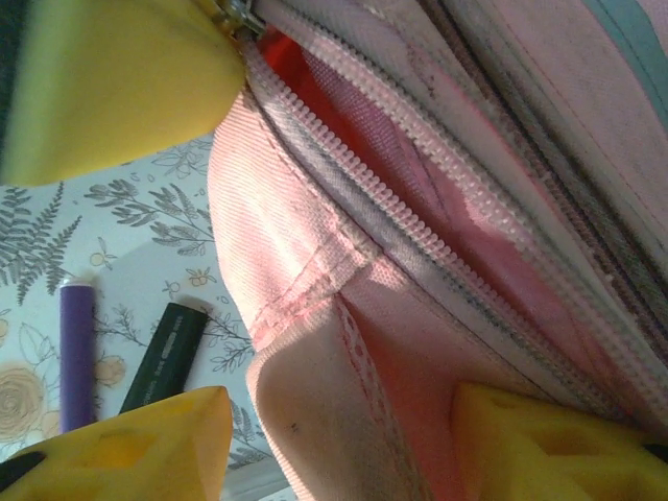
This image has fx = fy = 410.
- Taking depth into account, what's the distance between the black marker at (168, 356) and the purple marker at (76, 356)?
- About 5.3 cm
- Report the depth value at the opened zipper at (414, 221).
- About 7.2 cm
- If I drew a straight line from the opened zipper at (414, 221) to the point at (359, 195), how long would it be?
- About 1.1 cm
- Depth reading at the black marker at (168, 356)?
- About 21.3 cm
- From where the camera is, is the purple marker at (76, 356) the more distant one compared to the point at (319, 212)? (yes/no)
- Yes
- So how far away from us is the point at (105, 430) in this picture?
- About 7.1 cm
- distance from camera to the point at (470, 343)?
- About 7.8 cm
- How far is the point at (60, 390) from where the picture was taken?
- About 21.5 cm
